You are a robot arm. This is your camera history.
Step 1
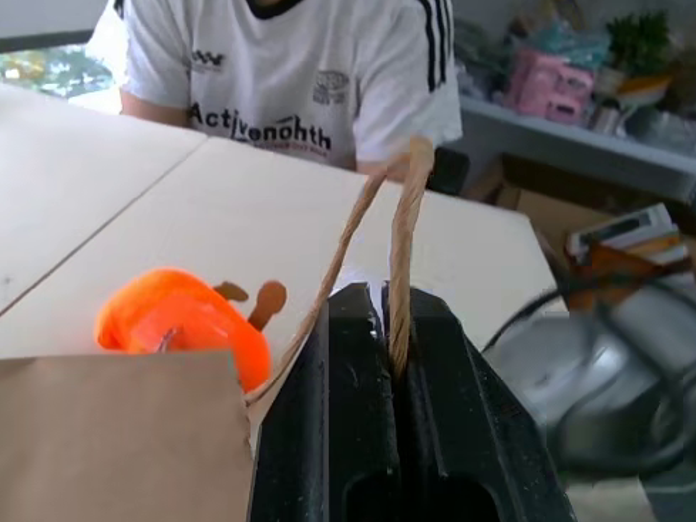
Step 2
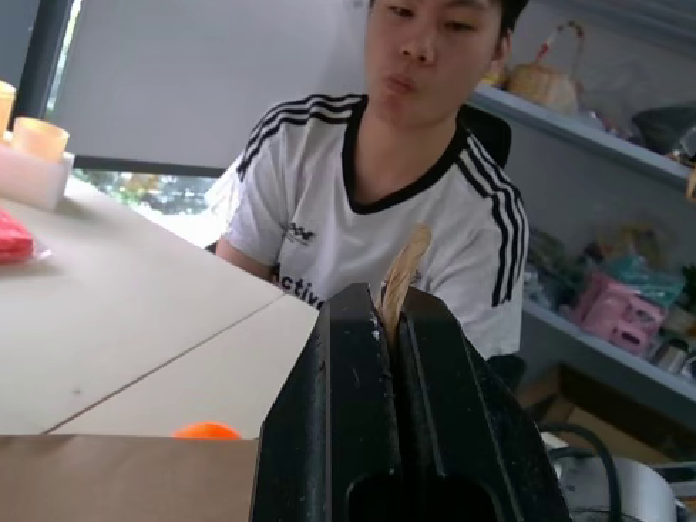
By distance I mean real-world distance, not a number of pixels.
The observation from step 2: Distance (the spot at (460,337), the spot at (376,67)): 65.2 centimeters.
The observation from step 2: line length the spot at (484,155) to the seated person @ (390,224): 15.9 centimeters.
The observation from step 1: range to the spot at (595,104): 154.7 centimeters.
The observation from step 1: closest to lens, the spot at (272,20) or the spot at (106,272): The spot at (106,272).
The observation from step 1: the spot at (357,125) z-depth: 74.3 centimeters.
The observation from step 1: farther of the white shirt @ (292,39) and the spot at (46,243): The white shirt @ (292,39).
